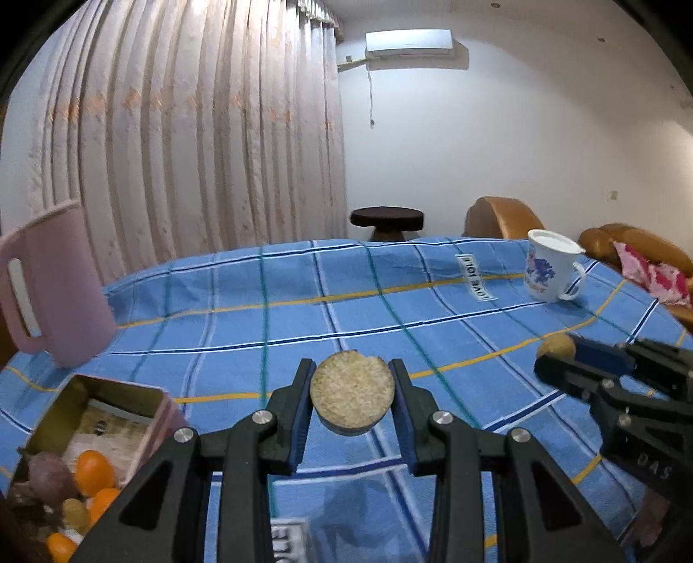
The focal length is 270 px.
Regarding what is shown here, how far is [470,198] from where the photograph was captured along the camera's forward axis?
2.212 meters

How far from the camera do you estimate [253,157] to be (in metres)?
1.273

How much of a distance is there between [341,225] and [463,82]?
190.2 centimetres

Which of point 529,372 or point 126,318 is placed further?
point 126,318

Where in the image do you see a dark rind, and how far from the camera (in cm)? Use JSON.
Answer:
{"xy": [351, 398], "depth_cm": 9.7}

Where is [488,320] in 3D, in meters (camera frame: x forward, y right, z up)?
(0.306, 0.177, -0.028)

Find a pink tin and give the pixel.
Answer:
(104, 389)

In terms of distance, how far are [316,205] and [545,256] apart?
1.979 m

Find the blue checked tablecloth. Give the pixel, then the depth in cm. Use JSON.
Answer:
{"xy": [303, 320], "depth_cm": 32.0}

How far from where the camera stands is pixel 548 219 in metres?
1.980

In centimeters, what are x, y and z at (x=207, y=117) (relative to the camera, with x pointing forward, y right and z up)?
(92.7, -68.0, 87.2)

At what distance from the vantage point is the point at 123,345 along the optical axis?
26.3cm

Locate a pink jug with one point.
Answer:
[52, 281]

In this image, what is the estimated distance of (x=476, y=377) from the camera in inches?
8.66

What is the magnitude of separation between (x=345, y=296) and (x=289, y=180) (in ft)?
5.199

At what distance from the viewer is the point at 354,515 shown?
11.9 centimetres

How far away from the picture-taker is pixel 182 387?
0.692 ft

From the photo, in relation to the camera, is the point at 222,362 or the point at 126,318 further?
the point at 126,318

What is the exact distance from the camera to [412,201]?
2416mm

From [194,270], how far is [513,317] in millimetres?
463

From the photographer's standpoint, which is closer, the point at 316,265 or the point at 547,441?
the point at 547,441
